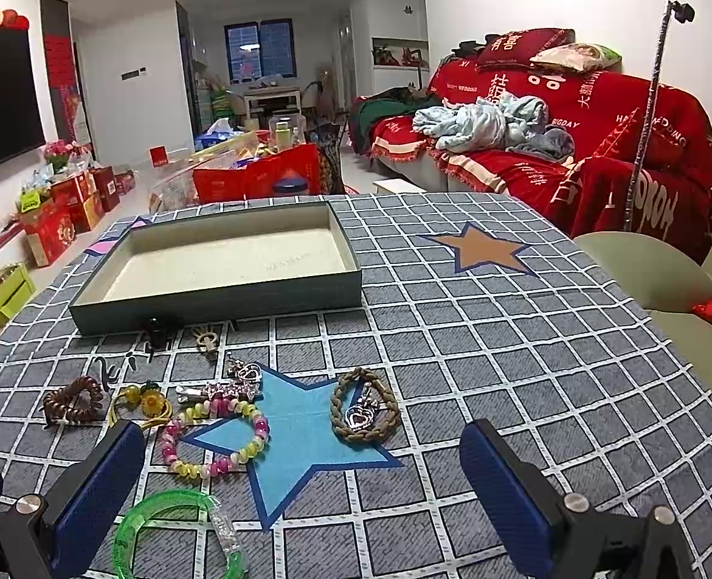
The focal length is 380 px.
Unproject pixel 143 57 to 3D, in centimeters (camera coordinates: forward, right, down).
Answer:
(353.7, -253.8, -306.5)

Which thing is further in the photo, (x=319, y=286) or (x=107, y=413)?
(x=319, y=286)

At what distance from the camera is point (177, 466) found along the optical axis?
0.618ft

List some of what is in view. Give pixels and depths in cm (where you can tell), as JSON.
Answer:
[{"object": "brown bead bracelet", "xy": [75, 398]}, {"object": "braided bracelet", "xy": [364, 416]}, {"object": "yellow bead cord", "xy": [144, 398]}, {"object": "grey checked cloth", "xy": [494, 359], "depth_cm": 28.8}, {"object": "green bangle", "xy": [180, 556]}, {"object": "red-covered sofa", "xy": [585, 146], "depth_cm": 138.5}]

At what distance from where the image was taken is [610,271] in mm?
565

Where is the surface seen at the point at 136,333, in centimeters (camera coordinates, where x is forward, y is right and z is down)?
(31.0, -20.7, 4.0)

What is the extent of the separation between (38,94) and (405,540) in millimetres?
3707

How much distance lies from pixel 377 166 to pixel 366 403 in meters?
3.14

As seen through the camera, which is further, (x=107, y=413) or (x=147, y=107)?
(x=147, y=107)

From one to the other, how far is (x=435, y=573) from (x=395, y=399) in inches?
4.72

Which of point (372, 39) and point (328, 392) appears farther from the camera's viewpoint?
point (372, 39)

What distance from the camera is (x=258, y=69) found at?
5.34 metres

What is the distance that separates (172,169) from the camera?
999mm

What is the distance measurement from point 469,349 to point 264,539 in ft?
0.70

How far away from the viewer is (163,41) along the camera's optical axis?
353.3 centimetres

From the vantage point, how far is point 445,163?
1.65m

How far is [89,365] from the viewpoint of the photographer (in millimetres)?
264

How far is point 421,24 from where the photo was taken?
402.2 centimetres
